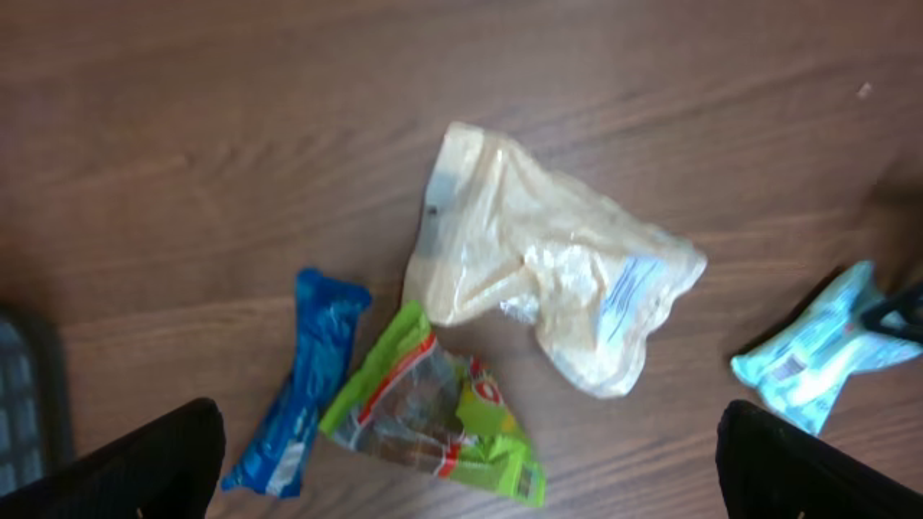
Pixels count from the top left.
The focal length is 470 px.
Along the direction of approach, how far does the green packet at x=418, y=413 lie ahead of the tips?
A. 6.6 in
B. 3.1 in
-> A. 6.6 in
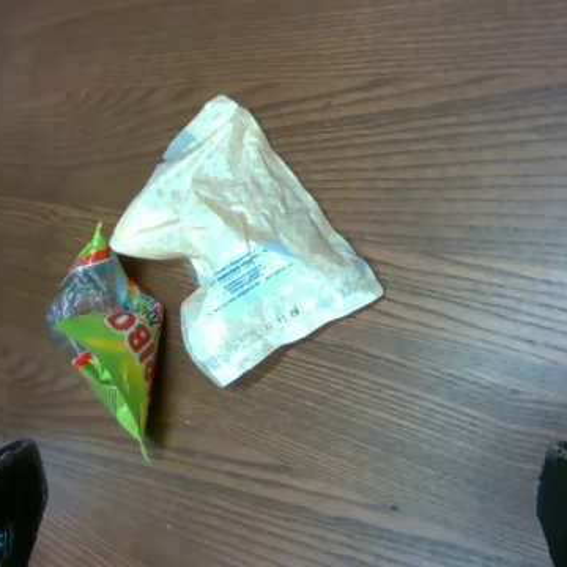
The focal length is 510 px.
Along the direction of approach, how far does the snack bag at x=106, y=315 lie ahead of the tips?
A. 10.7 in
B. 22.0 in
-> A. 10.7 in
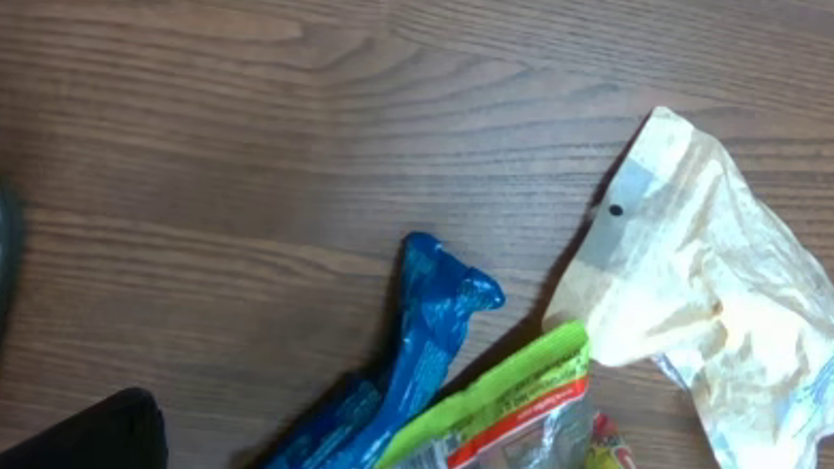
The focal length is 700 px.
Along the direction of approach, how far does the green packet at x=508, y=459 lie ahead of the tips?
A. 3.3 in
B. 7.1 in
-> B. 7.1 in
